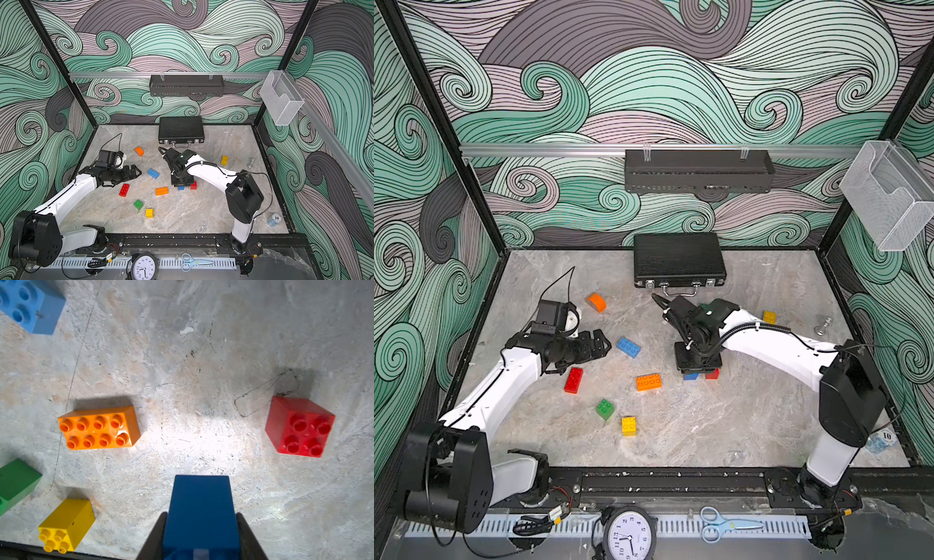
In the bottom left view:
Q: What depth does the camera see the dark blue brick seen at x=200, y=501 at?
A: About 8.8 cm
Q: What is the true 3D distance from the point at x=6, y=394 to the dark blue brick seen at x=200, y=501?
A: About 21.9 cm
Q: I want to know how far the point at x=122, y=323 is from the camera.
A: About 14.9 cm
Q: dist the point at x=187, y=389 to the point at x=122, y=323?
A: About 7.2 cm
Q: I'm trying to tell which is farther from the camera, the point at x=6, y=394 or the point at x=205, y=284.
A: The point at x=6, y=394
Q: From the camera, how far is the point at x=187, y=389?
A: About 16.0 cm
